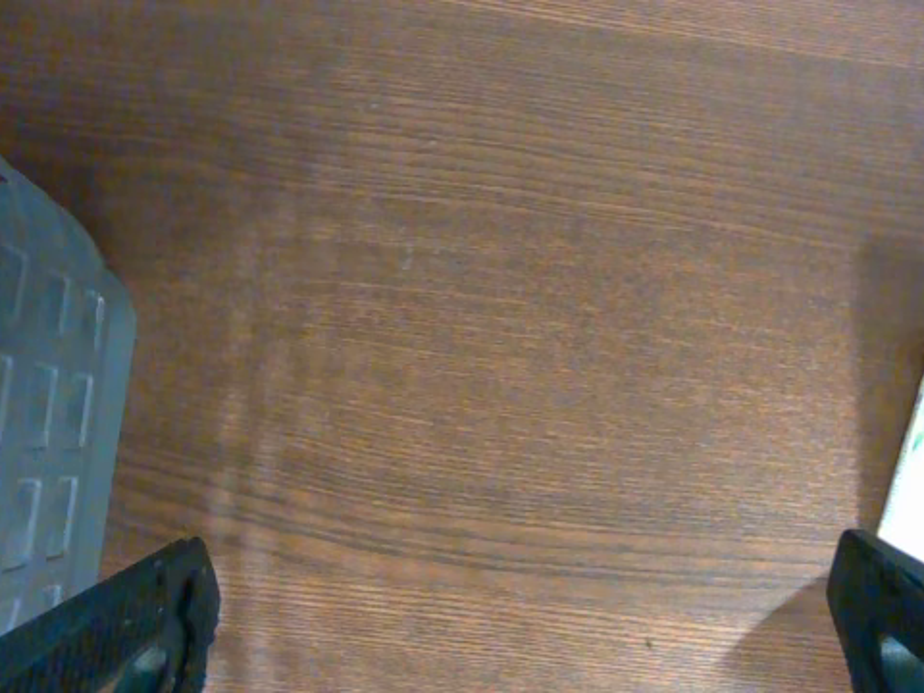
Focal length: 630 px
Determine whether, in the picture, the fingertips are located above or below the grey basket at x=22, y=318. below
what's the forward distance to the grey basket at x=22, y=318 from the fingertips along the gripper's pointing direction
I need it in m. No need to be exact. 0.11
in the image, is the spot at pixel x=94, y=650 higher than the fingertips no
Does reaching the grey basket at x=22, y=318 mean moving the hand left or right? left
